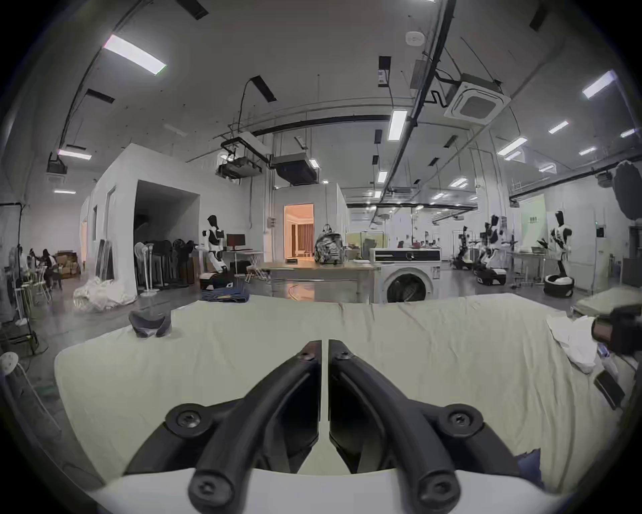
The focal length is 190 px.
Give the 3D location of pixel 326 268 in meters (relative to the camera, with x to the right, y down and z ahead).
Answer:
(0.041, 0.080, 1.382)

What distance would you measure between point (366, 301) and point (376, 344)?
102.2 centimetres

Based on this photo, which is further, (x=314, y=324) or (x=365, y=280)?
(x=365, y=280)

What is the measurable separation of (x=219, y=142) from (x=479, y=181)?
29.697 feet

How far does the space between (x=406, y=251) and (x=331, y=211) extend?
17.275ft

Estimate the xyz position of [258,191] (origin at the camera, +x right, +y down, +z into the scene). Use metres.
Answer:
(-2.162, -2.272, 6.091)

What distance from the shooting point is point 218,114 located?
169.38 inches

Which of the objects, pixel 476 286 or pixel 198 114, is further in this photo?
pixel 198 114

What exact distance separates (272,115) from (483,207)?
24.794 ft

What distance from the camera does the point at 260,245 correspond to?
6113 millimetres

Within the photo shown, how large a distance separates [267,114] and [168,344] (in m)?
6.39

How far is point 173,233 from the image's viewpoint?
4.48 metres

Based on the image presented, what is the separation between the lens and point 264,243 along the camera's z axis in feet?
20.28

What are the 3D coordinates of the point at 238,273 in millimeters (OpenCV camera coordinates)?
(-2435, 471, 5280)

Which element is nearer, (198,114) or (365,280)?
(365,280)

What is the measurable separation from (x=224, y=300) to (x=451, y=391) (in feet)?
3.47

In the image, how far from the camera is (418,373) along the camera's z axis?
0.38 metres

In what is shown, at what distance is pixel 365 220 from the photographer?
26.219 feet

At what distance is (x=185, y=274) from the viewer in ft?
12.68

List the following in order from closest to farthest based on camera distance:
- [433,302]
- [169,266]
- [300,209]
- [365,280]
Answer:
1. [433,302]
2. [365,280]
3. [169,266]
4. [300,209]

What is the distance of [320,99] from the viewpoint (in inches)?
160.61

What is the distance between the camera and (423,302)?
3.036ft

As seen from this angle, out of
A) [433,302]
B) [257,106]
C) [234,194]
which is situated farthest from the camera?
[234,194]
